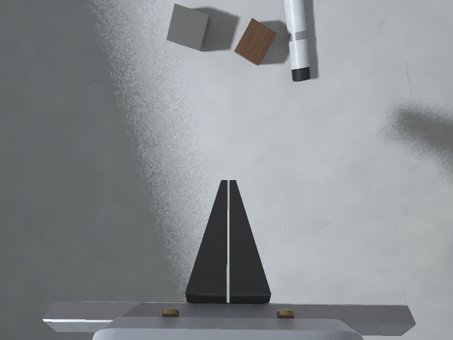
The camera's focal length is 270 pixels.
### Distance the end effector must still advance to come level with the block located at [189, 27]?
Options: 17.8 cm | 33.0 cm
17.8 cm

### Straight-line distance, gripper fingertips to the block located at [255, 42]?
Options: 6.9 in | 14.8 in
6.9 in

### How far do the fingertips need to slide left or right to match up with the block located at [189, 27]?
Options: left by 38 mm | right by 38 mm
left by 38 mm

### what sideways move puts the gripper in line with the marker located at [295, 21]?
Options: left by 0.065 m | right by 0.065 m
right by 0.065 m

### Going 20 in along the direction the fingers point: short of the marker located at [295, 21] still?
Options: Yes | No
No

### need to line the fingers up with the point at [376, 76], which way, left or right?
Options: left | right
right

